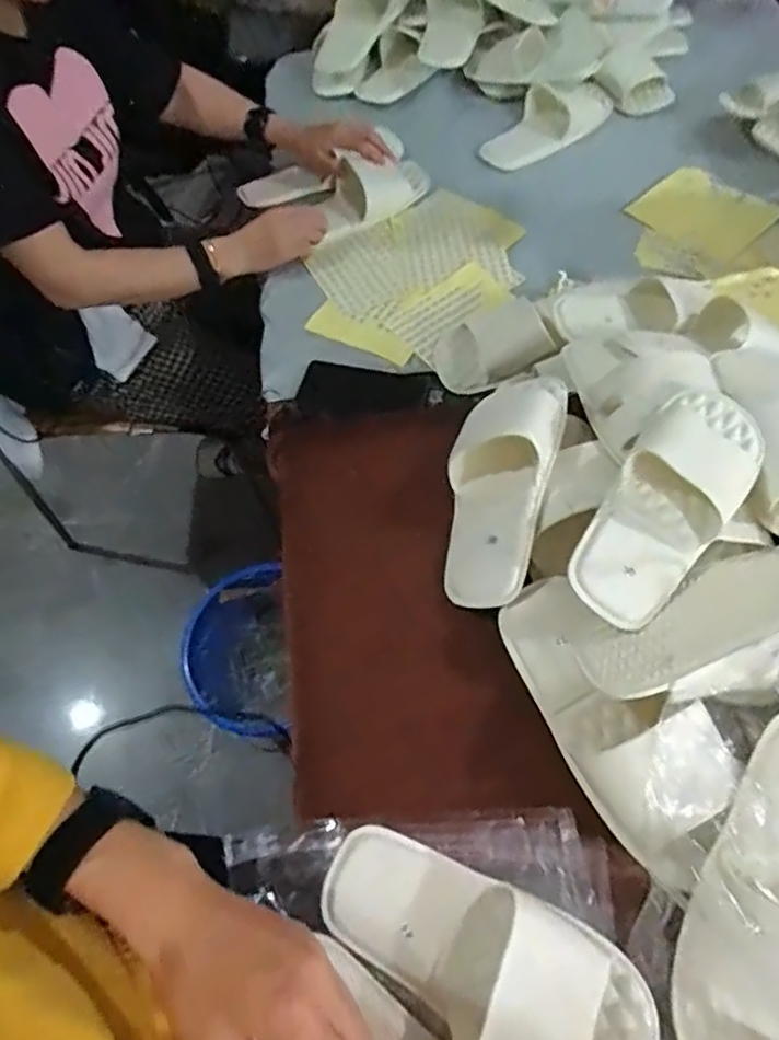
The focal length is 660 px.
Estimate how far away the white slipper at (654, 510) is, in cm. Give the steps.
Opposite edges: (738, 405), (590, 609)
True size parallel to the image plane ~ 20.9 cm
Size in the image = sqrt((738 - 590)**2 + (609 - 405)**2) = 252 px
Depth = focal length * true size / size in the image = 660 * 20.9 / 252 = 54.7 cm
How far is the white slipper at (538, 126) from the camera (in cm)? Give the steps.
Opposite edges: (479, 157), (602, 89)
True size parallel to the image plane ~ 23.4 cm
Size in the image = sqrt((602 - 479)**2 + (157 - 89)**2) = 141 px
Depth = focal length * true size / size in the image = 660 * 23.4 / 141 = 109.5 cm
